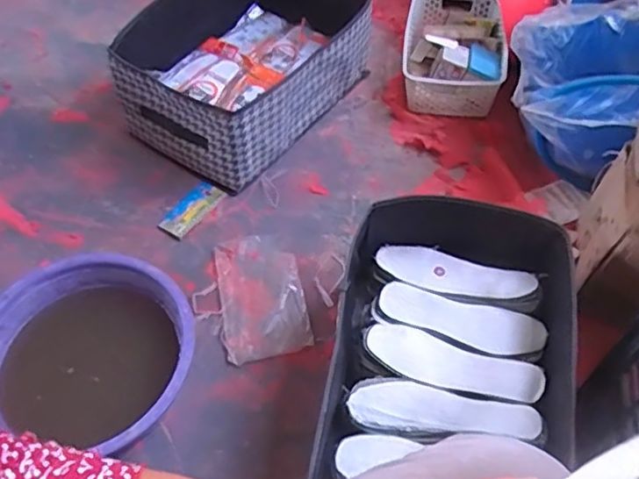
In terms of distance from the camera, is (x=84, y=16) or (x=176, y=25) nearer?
(x=176, y=25)

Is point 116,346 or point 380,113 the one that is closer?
point 116,346

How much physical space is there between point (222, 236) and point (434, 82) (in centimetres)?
50.3

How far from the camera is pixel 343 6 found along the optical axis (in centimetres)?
127.6

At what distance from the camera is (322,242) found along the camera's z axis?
1021mm

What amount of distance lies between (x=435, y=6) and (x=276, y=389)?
90.2cm

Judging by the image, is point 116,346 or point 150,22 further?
point 150,22

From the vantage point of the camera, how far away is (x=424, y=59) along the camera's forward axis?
1.240 metres

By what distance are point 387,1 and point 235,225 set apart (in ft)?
2.426

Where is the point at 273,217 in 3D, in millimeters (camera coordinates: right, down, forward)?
(-79, -38, 1042)

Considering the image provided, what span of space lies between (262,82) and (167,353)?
52.2 cm

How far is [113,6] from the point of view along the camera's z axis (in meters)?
1.417

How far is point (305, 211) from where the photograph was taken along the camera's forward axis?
41.60 inches

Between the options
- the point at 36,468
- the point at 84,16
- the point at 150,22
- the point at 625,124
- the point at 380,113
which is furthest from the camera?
the point at 84,16

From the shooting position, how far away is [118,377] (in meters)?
0.882

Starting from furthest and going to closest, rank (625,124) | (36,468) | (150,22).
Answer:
1. (150,22)
2. (625,124)
3. (36,468)

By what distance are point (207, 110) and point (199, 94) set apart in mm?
204

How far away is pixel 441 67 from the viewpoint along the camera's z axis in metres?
1.170

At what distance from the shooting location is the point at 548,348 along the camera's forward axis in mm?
804

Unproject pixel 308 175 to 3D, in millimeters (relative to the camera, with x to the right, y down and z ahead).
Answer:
(-20, -116, 1095)

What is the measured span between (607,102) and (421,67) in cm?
39.9

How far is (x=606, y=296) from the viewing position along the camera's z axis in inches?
33.59

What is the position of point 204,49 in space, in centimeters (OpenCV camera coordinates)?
(-23.1, -38.0, 122.2)
